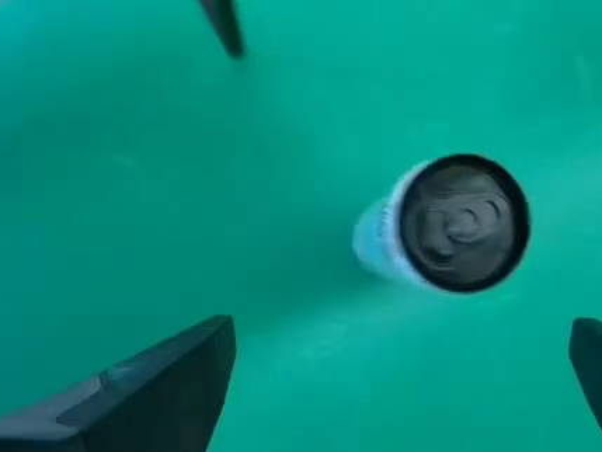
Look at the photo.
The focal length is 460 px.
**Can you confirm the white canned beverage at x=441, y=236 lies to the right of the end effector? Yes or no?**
Yes.

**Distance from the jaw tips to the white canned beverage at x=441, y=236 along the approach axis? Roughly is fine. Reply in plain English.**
8 cm in the pointing direction.

